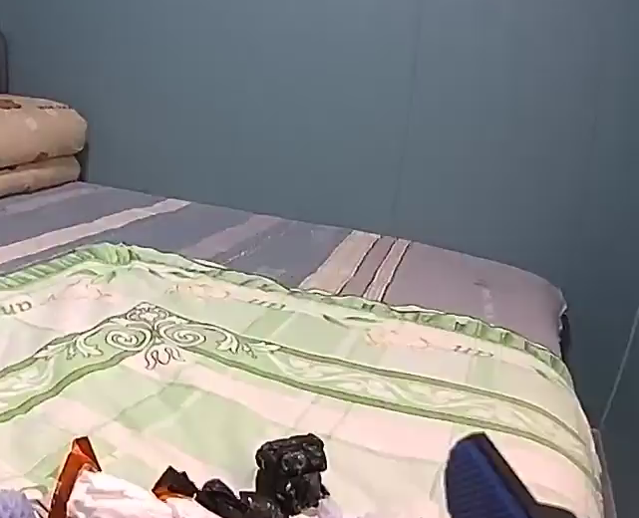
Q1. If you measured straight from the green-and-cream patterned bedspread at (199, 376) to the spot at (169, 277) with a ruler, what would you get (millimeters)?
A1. I'd say 396 millimeters.

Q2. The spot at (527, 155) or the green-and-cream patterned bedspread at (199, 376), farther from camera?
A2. My answer is the spot at (527, 155).

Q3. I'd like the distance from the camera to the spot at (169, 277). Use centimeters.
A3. I'd say 110.5 centimeters.

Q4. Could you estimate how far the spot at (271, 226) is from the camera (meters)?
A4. I'd say 1.911 meters.

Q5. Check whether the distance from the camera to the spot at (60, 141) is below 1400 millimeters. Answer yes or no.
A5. No.

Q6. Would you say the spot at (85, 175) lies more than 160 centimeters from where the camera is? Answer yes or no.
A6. Yes.

